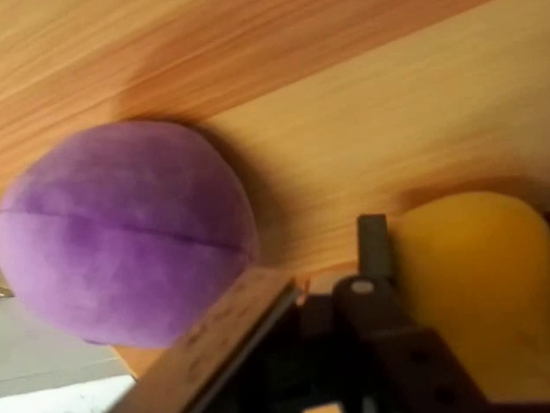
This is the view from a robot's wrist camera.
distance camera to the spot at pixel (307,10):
16.1 cm
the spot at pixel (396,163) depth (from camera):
17.5 cm
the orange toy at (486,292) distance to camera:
13.5 cm
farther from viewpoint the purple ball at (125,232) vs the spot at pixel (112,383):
the spot at pixel (112,383)
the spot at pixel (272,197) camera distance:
19.8 cm
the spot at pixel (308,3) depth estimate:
16.0 cm
